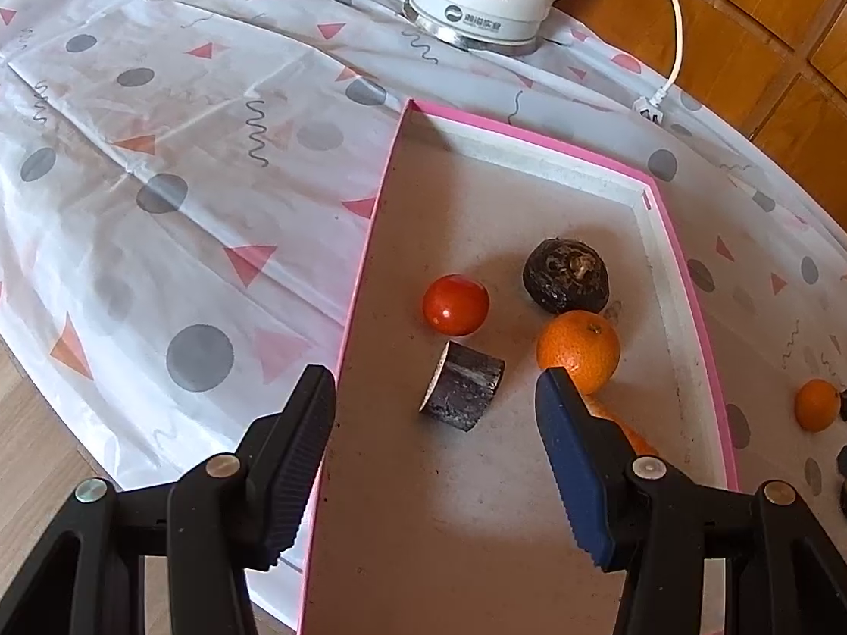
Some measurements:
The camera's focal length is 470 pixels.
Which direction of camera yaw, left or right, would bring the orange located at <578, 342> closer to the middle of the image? right
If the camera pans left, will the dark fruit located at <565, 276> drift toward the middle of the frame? no
